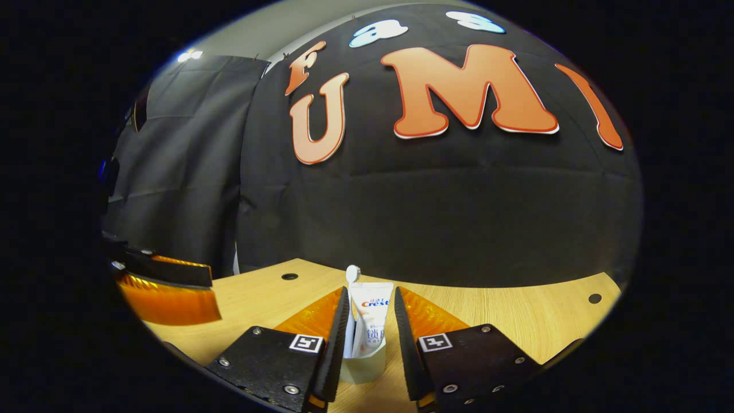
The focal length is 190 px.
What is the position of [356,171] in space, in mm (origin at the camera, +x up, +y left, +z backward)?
(119, 31, -452)

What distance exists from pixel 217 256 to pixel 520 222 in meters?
1.024

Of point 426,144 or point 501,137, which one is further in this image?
point 426,144

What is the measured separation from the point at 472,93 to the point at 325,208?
515 mm

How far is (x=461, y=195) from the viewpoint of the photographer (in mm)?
324

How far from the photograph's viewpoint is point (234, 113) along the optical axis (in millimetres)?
584

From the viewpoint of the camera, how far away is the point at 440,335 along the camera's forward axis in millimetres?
65

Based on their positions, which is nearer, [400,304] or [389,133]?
[400,304]

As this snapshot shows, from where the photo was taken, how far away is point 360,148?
0.428 m

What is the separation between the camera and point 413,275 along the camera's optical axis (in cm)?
42.4

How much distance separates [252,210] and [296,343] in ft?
2.568

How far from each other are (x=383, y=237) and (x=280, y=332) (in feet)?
1.287

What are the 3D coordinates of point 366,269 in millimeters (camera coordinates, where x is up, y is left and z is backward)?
(-183, 6, -503)

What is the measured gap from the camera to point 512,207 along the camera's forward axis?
0.270 m

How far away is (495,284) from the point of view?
1.022 feet

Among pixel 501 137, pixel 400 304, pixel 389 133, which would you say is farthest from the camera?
pixel 389 133

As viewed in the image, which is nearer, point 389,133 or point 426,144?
point 426,144

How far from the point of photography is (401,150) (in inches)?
14.59

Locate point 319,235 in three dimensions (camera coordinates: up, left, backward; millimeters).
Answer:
(-82, 160, -583)

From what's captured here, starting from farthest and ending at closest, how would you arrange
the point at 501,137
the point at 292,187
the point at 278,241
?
the point at 278,241, the point at 292,187, the point at 501,137

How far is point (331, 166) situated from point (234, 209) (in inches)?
21.49

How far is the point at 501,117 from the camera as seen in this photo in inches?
9.03

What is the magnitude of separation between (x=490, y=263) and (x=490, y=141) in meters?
0.277
